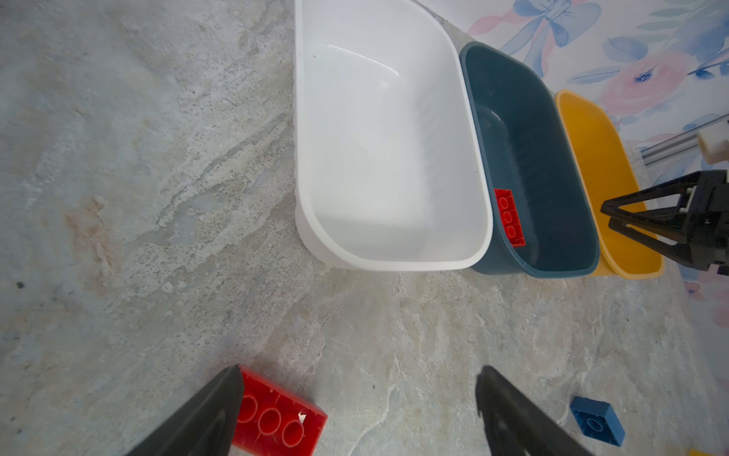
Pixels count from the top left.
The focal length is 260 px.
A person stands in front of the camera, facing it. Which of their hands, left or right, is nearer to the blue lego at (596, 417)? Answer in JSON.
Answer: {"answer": "left"}
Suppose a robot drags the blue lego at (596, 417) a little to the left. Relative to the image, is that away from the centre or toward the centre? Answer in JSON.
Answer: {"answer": "toward the centre"}
